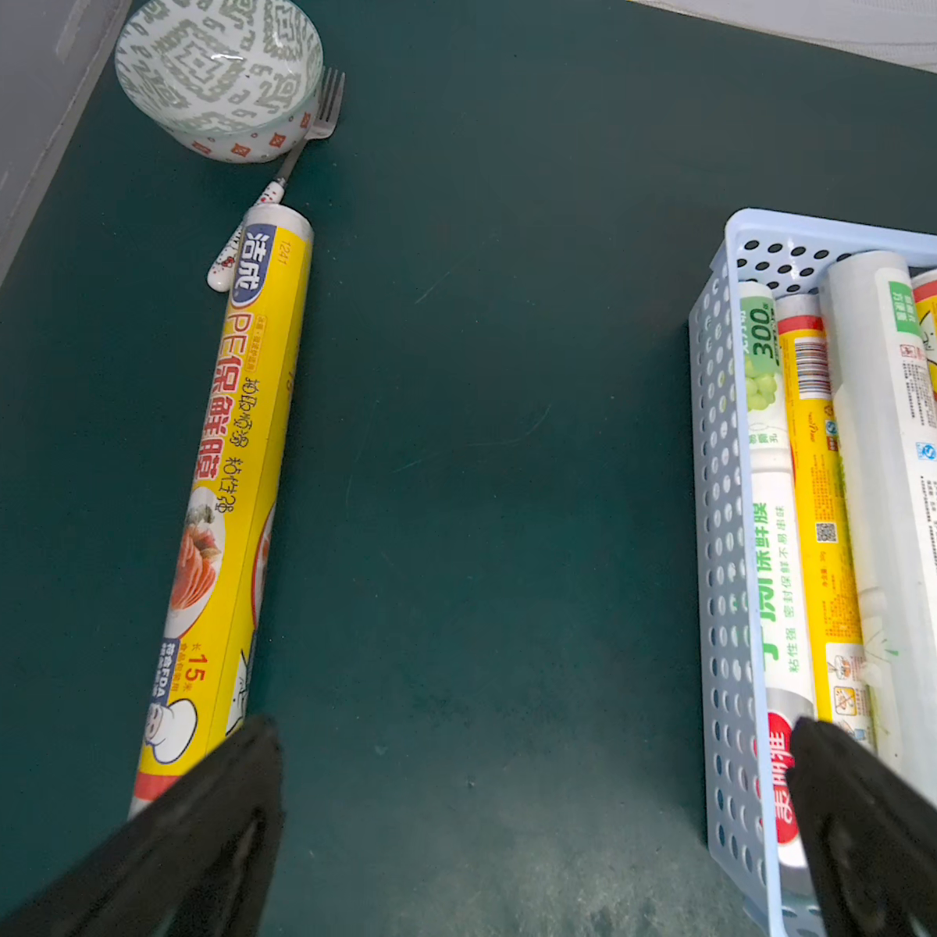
What three-part shift, in the hand's frame, reaches the fork at pixel (317,130)? Give it in cm.
Answer:
left 16.0 cm, then up 11.1 cm, then forward 36.6 cm
